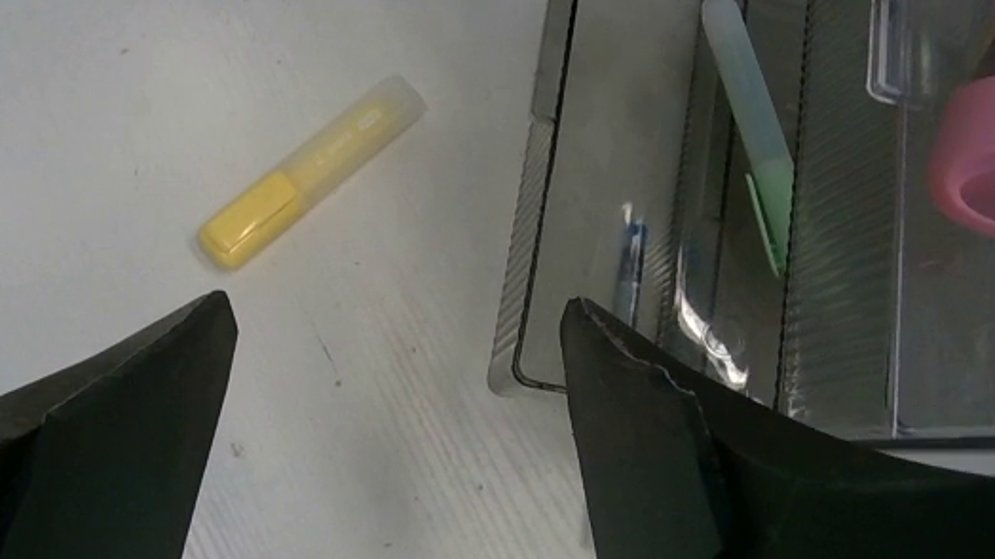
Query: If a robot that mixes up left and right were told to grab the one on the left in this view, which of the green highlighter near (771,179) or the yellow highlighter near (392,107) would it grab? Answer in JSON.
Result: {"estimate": "the green highlighter"}
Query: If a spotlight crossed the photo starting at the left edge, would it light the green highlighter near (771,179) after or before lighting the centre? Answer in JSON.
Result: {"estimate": "after"}
